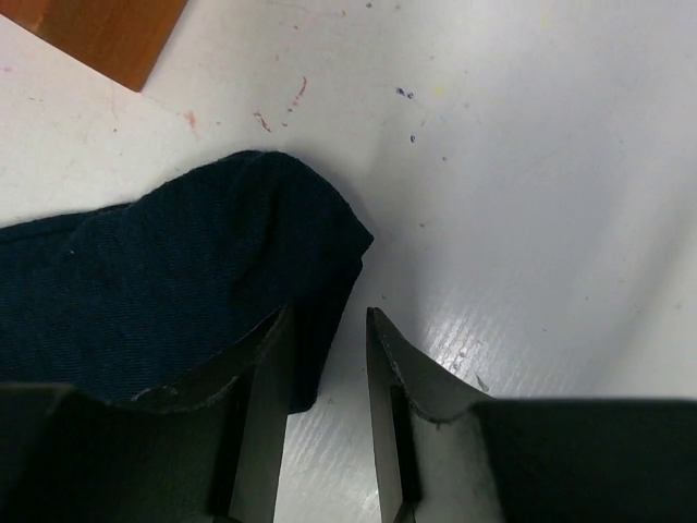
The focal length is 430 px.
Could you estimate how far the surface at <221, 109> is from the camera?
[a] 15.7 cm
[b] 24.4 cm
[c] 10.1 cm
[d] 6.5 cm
[a] 15.7 cm
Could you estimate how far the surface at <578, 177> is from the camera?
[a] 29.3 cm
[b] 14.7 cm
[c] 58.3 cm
[b] 14.7 cm
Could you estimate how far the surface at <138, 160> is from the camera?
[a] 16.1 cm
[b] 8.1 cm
[a] 16.1 cm
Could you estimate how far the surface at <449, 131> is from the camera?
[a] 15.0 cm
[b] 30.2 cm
[a] 15.0 cm
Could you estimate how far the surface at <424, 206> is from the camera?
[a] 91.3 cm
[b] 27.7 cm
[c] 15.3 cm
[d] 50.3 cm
[c] 15.3 cm
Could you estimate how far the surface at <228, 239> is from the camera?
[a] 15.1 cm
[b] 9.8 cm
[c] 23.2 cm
[a] 15.1 cm
